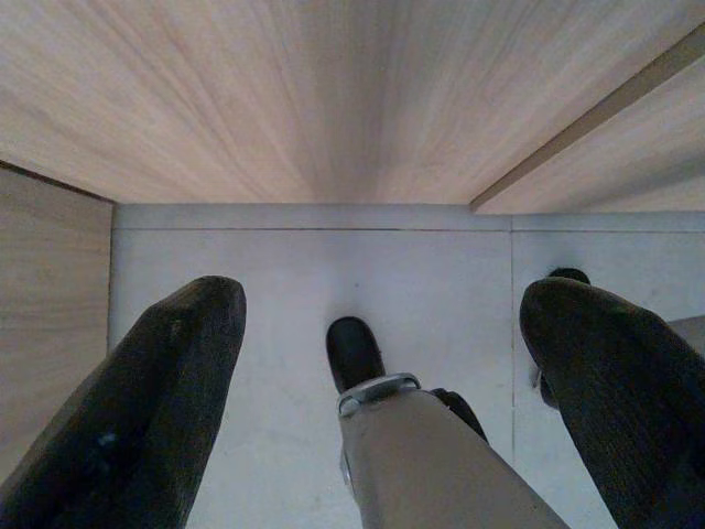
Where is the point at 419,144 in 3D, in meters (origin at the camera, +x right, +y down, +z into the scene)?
(0.053, -0.094, 0.353)

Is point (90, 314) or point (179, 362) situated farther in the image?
point (90, 314)

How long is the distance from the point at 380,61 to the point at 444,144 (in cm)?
14.3

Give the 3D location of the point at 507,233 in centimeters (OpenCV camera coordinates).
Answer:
(22.2, -4.6, 64.2)

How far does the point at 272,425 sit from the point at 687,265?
2.088ft

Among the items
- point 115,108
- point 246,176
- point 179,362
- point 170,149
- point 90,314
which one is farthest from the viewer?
point 90,314

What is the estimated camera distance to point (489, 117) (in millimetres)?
292

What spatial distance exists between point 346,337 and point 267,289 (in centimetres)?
13.2

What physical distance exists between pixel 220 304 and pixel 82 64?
21.1cm

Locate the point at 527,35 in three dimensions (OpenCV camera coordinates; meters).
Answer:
(0.077, -0.101, 0.197)

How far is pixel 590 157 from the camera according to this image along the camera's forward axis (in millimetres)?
348

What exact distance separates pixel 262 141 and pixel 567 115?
0.705 feet

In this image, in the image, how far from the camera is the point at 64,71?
23.6 cm

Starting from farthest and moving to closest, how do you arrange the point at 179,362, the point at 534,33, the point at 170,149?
1. the point at 170,149
2. the point at 534,33
3. the point at 179,362

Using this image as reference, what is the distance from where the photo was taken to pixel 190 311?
7.6 centimetres

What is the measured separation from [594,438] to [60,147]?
1.345ft

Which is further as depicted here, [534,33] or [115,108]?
[115,108]

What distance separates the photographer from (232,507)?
2.068ft

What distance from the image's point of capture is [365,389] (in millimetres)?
387

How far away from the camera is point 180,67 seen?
23.1cm

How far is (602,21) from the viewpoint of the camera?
18.5 centimetres

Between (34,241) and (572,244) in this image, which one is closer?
(34,241)

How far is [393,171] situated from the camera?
1.420 ft
